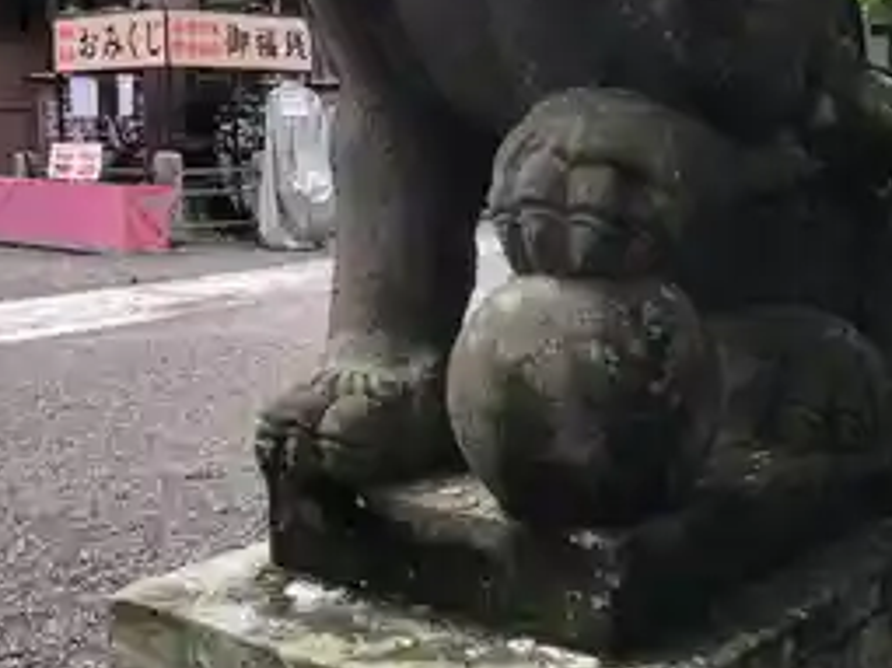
The width across the stone sphere under paw near x=585, y=400 works out to 0.22m.
Measured point to point, the stone komainu statue near x=582, y=26 and the stone sphere under paw near x=585, y=400 are 0.33m apart.
